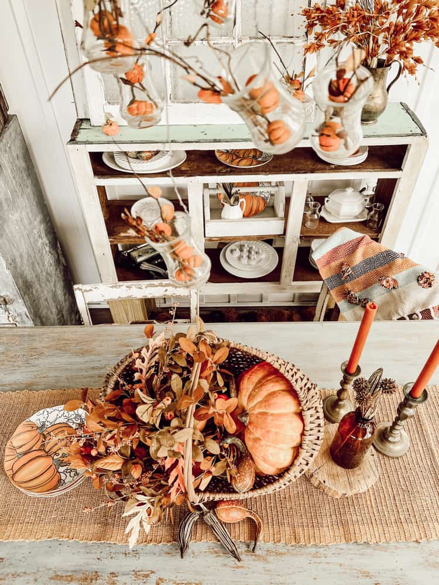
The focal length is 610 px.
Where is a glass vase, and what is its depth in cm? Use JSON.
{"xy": [263, 99], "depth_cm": 93.3}
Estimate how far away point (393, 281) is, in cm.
186.7
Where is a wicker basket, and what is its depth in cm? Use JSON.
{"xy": [308, 413], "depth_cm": 127.8}
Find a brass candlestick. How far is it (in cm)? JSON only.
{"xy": [394, 429], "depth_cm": 145.2}
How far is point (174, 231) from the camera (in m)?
1.050
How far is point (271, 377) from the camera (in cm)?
136.8
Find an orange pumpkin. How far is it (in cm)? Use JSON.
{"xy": [269, 417], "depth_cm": 130.9}
